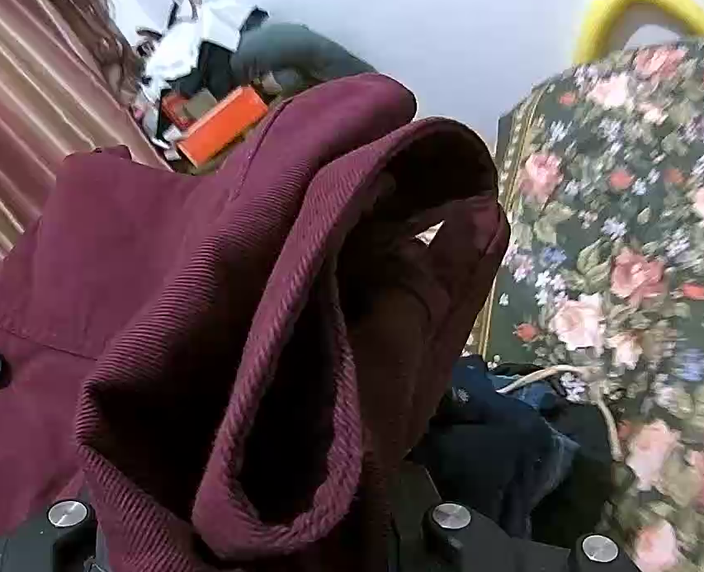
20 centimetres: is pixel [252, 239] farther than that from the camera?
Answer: No.
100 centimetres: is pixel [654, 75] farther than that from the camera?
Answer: No.
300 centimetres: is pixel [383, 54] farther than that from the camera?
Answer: No.
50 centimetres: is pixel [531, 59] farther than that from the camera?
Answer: Yes.
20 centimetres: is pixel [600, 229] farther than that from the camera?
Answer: Yes.
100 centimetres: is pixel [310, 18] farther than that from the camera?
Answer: Yes.
